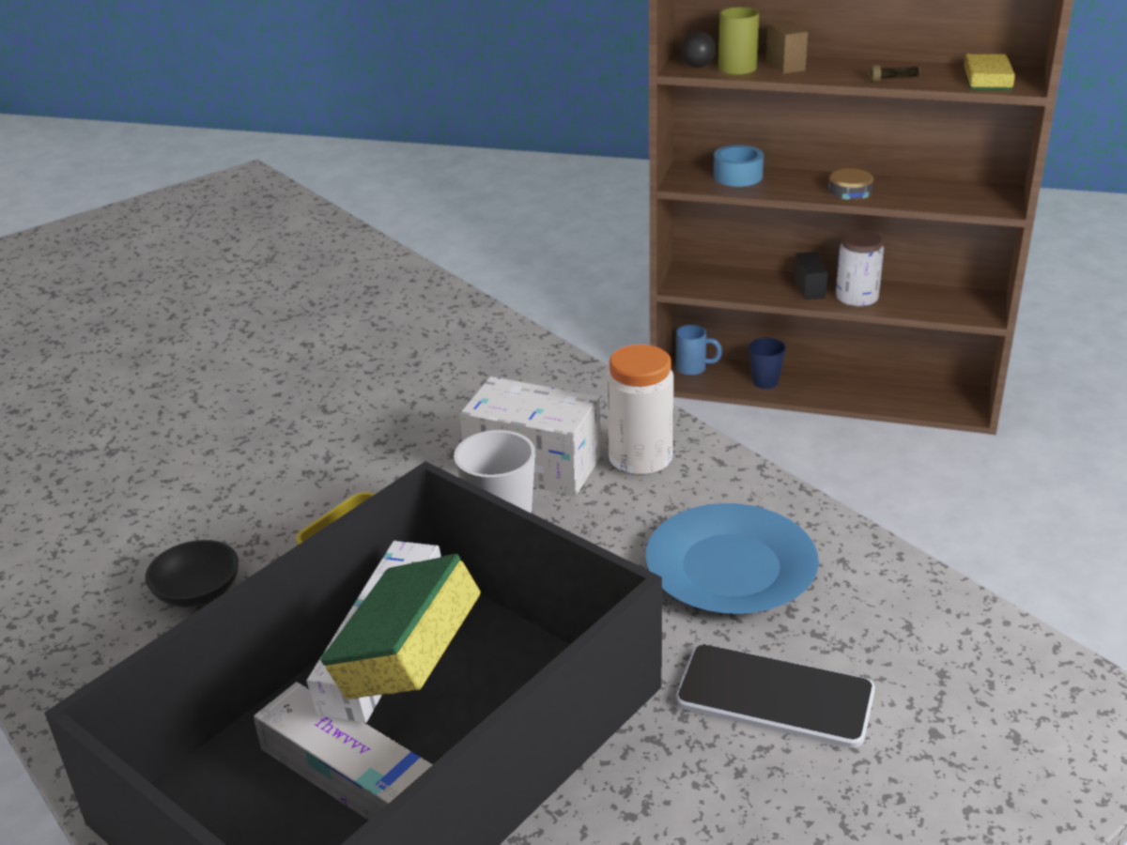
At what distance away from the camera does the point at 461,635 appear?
3.709 ft

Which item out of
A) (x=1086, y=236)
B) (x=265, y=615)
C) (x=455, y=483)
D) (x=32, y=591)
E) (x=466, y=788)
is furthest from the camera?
(x=1086, y=236)

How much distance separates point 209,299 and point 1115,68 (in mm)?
2758

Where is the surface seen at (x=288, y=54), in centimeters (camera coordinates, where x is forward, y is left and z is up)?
(412.7, 87.6, 117.3)

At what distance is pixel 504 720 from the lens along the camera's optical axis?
894mm

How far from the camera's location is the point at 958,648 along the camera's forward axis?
1097mm

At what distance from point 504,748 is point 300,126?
3657mm

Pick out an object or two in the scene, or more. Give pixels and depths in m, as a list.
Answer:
- sponge (401, 628): 0.930 m

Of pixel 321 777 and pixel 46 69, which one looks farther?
pixel 46 69

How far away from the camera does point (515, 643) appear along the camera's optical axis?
111.9 cm

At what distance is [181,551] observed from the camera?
121.5 cm

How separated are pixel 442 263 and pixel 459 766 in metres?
2.68

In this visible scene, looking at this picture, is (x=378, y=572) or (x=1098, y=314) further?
(x=1098, y=314)

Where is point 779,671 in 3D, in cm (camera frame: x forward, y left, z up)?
(107.1, -17.8, -20.6)

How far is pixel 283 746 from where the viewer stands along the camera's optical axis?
100.0cm

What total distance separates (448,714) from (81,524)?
1.552 feet

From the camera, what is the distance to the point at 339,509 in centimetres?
122.7

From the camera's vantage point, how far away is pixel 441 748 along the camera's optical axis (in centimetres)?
102.3
